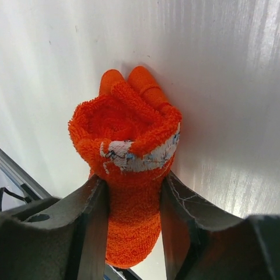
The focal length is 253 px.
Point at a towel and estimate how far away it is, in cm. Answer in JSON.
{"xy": [124, 125], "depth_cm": 13.3}
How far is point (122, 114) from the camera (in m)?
0.136
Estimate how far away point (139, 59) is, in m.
0.140
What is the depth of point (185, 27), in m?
0.112
